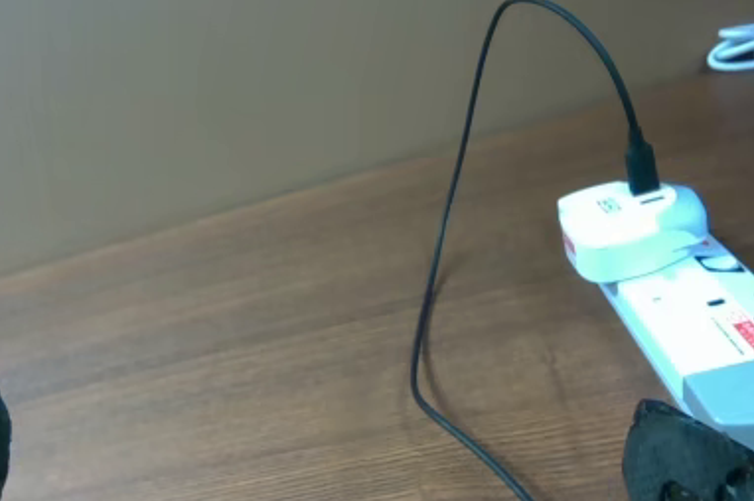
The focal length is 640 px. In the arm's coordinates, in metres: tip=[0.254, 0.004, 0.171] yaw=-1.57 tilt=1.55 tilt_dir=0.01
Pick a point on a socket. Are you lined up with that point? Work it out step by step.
Socket: pixel (719, 332)
Where the gripper would land, going straight down: below the image
Offset right in the image ~ 0.140 m
Offset up in the image ~ 0.166 m
Image right, in the arm's axes = (cos(yaw), sin(yaw)) = (cos(-1.57), sin(-1.57)) = (0.001, -1.000)
Image up, in the arm's axes = (-sin(yaw), cos(yaw)) = (1.000, 0.001)
Move = offset right * image right + offset up * image up = 0.140 * (0.001, -1.000) + 0.166 * (1.000, 0.001) = (0.166, -0.140) m
Target = tip + move = (0.254, 0.004) + (0.166, -0.140) = (0.420, -0.136) m
Length of the move = sqrt(0.166**2 + (-0.140)**2) = 0.217 m
Lined up (within 0.02 m)? 0.217 >= 0.02, so no
